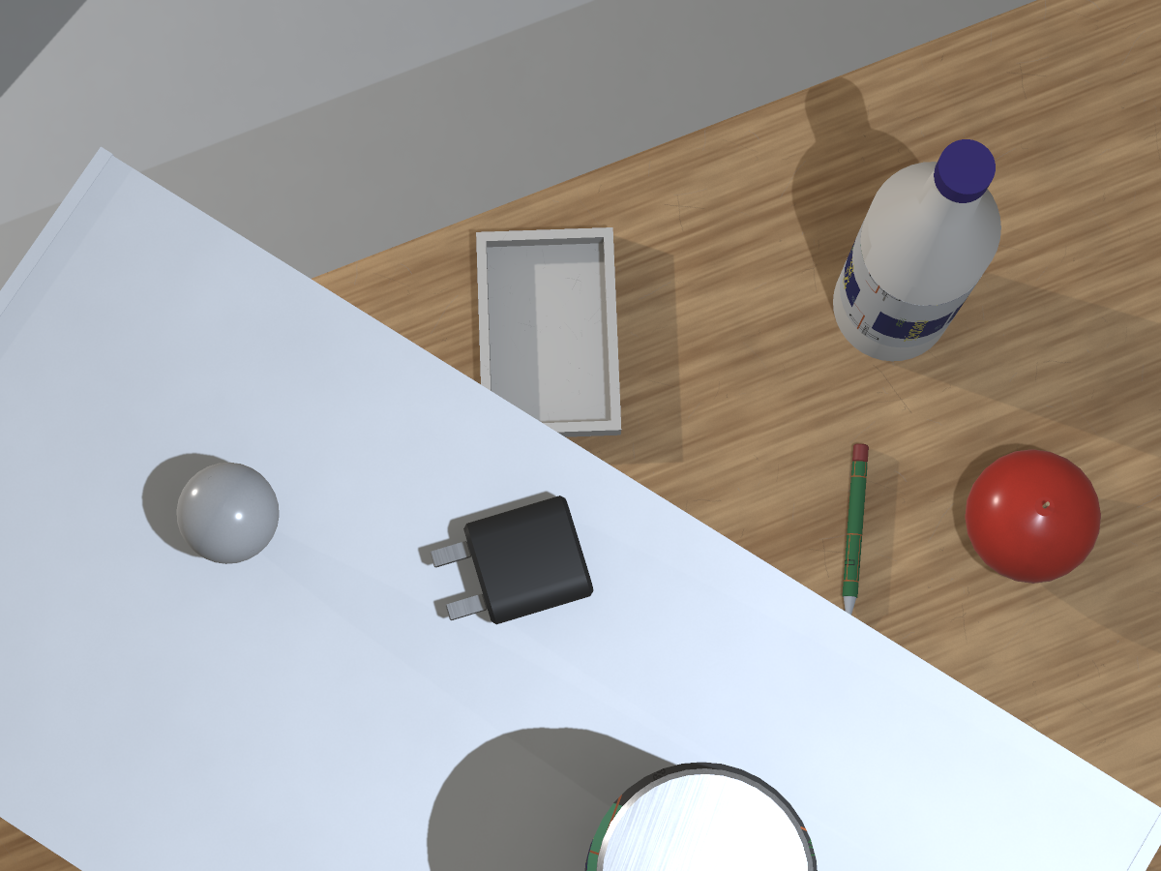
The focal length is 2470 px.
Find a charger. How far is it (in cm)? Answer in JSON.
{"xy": [520, 561], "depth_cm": 96.9}
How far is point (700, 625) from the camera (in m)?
0.983
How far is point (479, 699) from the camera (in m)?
0.977
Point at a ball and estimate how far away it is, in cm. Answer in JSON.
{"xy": [227, 513], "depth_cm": 95.0}
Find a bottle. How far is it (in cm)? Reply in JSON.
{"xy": [919, 254], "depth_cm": 137.7}
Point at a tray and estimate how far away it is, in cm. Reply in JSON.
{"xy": [551, 326], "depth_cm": 158.2}
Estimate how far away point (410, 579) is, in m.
0.986
